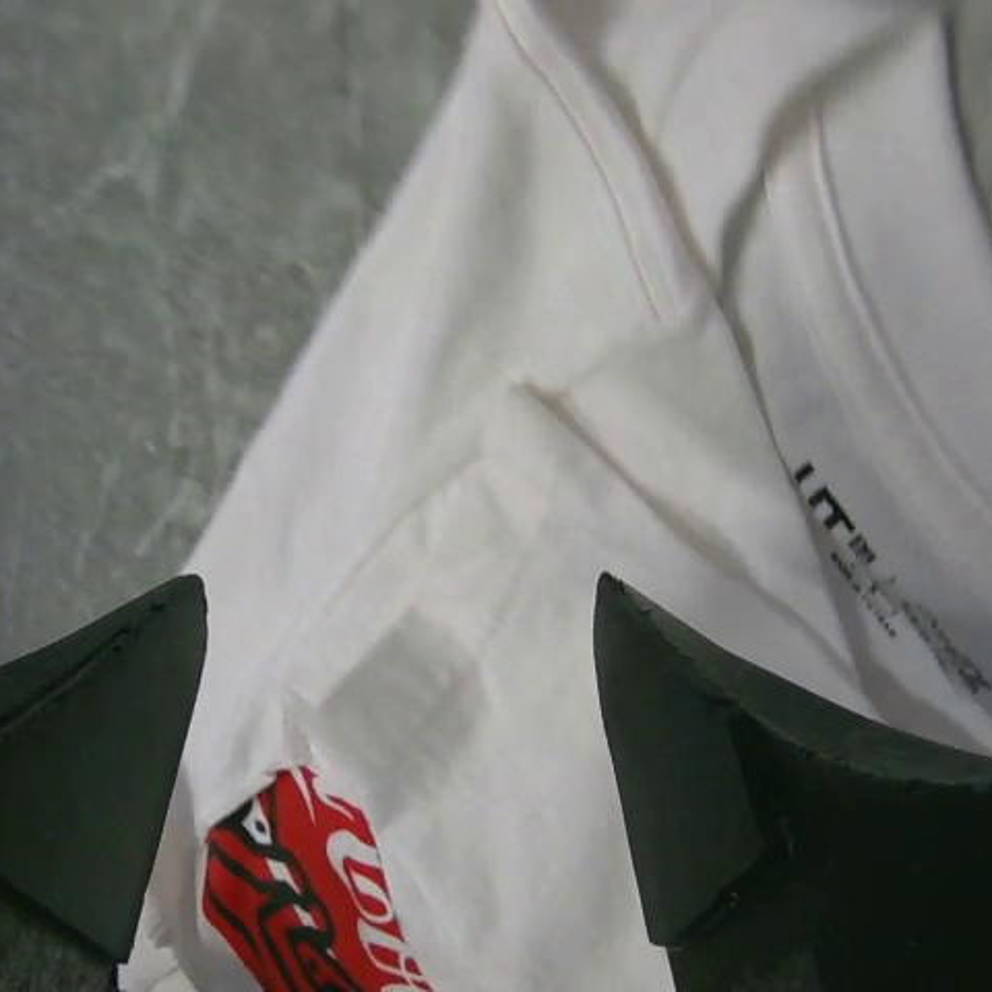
Operator: What's the camera's distance to the t-shirt at (678,329) (centimetres)? Just the number.
Robot: 16.4
Operator: Is the t-shirt at (678,329) located at the right of the gripper, in this picture? Return a boolean.
Robot: True
